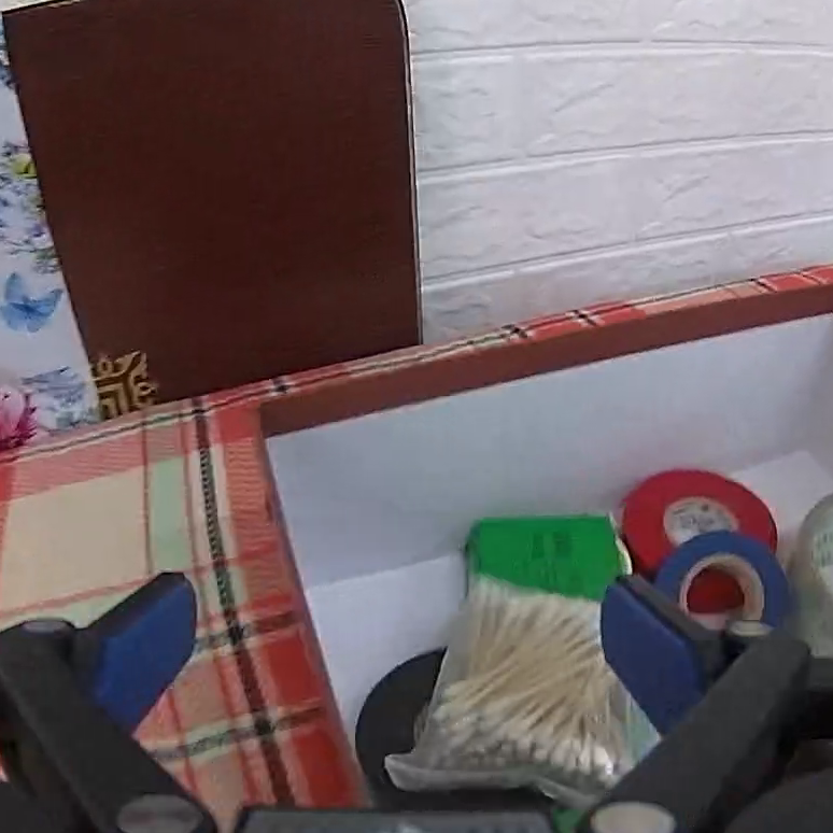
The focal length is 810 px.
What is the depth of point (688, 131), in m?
0.492
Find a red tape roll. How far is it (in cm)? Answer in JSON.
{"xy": [694, 510], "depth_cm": 31.9}
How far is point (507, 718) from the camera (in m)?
0.232
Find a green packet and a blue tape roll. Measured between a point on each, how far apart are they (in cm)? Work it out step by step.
Green packet: at (540, 553), depth ~ 30.5 cm
Blue tape roll: at (721, 586), depth ~ 28.1 cm
Difference across the image ~ 6.8 cm
Depth difference = 30.5 - 28.1 = 2.4 cm
Distance = sqrt(difference across the image**2 + depth difference**2) = sqrt(6.8**2 + 2.4**2) = 7.2 cm
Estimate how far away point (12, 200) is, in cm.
35.4
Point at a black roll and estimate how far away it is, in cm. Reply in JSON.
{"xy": [400, 708], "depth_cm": 25.5}
